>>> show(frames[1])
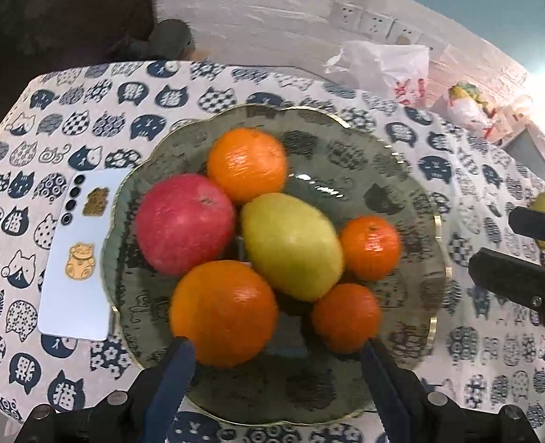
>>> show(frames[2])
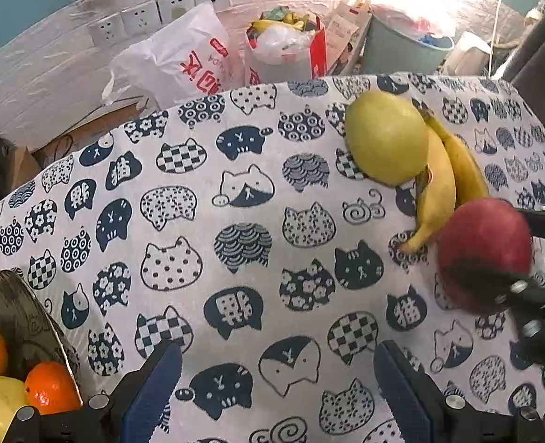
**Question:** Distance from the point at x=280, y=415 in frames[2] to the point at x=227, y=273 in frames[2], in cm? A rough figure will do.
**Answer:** 10 centimeters

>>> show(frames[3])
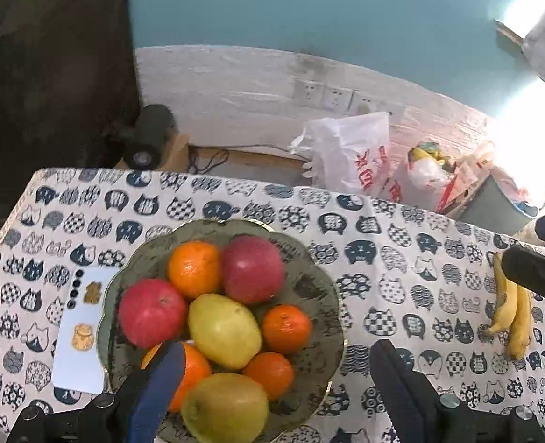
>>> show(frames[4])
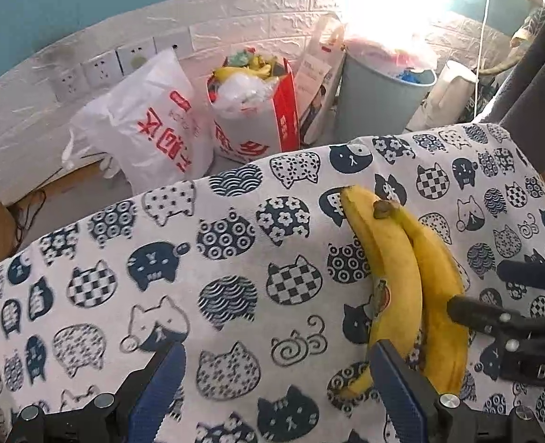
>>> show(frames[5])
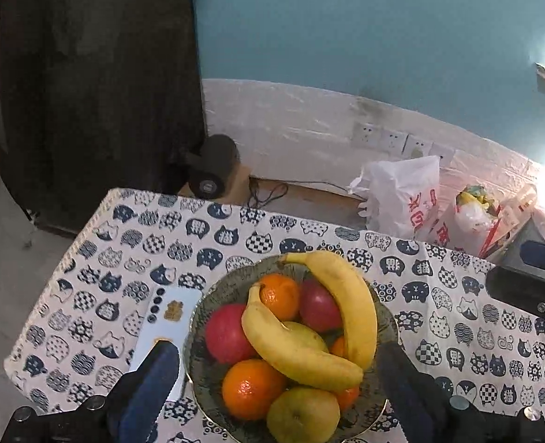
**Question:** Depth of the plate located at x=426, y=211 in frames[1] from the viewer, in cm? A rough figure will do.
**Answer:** 21 centimeters

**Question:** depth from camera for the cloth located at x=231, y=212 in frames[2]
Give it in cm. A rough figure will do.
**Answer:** 21 centimeters

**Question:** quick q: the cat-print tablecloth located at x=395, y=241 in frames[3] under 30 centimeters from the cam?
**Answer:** No

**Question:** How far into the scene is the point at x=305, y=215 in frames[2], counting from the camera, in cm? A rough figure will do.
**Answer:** 22 centimeters

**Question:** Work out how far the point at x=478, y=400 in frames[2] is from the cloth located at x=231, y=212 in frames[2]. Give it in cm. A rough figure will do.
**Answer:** 25 centimeters

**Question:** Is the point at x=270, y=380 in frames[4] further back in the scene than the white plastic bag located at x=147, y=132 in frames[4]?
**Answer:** No

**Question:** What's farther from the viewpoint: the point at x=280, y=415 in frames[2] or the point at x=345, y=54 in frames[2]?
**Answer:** The point at x=345, y=54 in frames[2]

